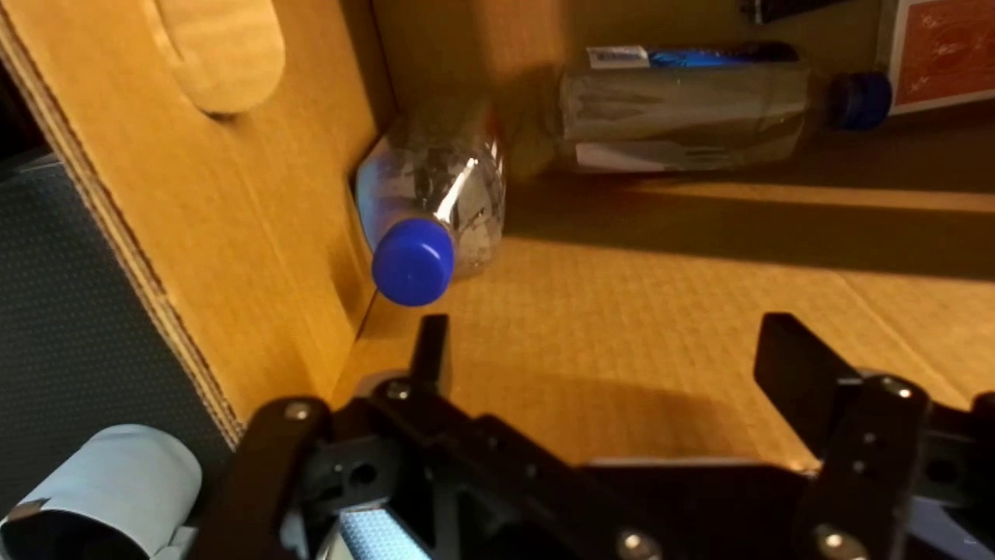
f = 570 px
Can you estimate how wide the blue cap at <413, 253> actually is? 0.030 m
How far does the bottle at <430, 177> sit from the blue cap at <413, 253>? 0.043 m
